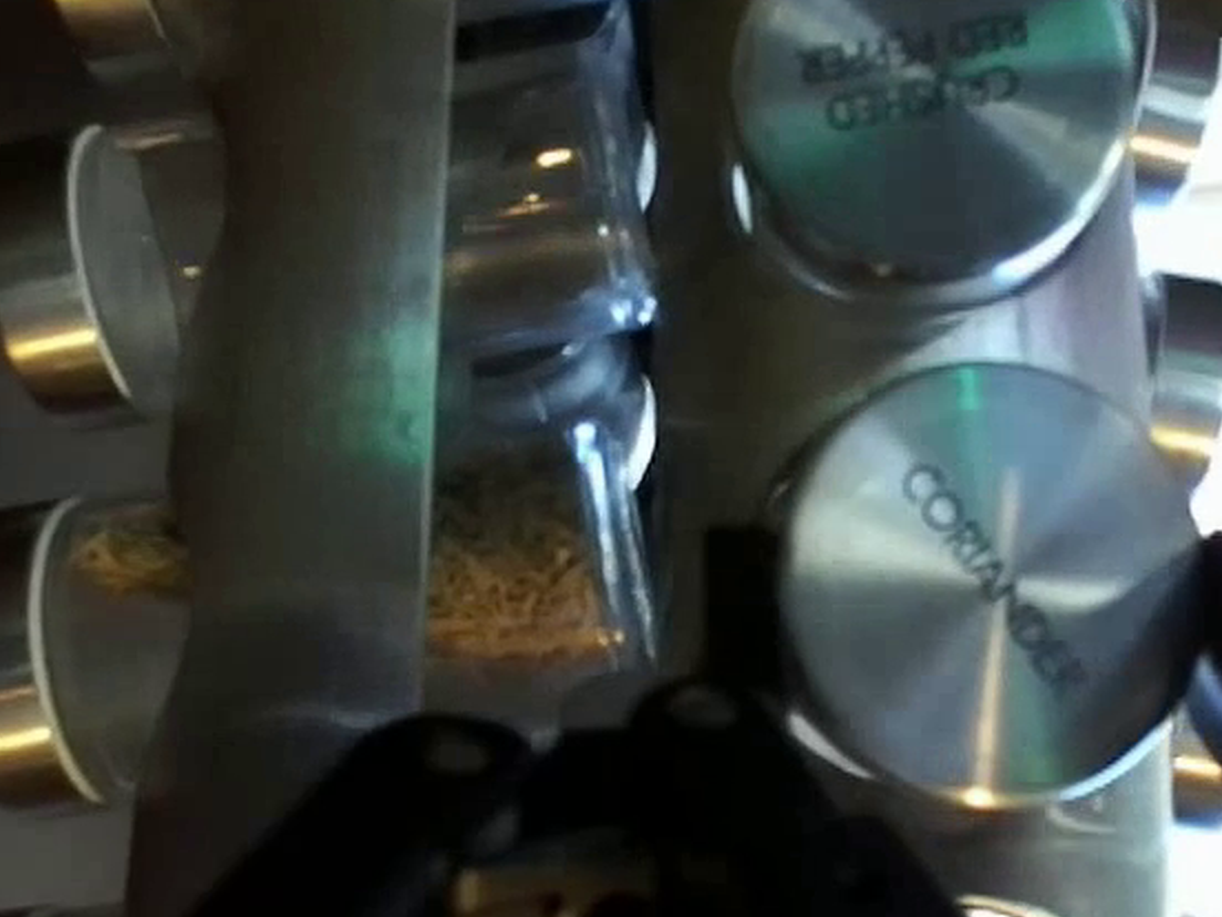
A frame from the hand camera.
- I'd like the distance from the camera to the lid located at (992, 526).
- The camera is 15.5 cm from the lid located at (992, 526).
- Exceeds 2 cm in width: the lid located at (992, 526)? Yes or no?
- Yes
